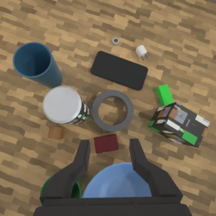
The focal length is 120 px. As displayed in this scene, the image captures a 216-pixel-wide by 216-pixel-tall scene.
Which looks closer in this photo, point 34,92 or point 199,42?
point 34,92

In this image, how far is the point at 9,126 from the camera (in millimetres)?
310

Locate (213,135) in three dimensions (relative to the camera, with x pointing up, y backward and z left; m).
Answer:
(-0.075, -0.328, -0.291)

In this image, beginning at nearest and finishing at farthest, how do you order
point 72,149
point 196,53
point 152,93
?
1. point 72,149
2. point 152,93
3. point 196,53

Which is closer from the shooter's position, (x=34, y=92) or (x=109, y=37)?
(x=34, y=92)

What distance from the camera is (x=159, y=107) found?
33.4 cm

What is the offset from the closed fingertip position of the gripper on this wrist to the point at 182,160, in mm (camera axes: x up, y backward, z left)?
(-94, -168, -194)

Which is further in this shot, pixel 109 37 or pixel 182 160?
pixel 109 37

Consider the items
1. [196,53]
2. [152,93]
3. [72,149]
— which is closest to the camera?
[72,149]

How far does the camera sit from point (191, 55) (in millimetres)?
362

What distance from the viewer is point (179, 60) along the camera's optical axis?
1.174ft

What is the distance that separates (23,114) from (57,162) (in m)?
0.156

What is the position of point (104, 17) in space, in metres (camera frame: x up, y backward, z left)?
(0.278, -0.369, 0.011)

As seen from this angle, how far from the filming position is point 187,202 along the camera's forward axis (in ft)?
0.984

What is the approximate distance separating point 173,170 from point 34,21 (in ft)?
1.888

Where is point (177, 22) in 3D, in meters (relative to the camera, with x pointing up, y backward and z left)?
(0.268, -0.377, -0.219)

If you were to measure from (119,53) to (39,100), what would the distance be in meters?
0.261

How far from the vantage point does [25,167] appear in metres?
0.297

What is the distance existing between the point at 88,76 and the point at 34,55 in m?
0.134

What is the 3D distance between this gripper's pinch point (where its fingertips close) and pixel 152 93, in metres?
0.245

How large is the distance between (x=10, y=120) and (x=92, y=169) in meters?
0.248

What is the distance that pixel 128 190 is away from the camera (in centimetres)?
29.5

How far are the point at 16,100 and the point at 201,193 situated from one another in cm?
53.8

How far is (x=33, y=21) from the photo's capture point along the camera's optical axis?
0.357 meters

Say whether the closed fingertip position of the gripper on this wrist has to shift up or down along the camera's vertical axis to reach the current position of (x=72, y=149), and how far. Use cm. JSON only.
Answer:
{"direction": "down", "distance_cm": 6.2}

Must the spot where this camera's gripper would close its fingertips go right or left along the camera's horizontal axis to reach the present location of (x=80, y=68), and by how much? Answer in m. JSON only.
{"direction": "left", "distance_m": 0.081}

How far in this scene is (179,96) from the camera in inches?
13.42
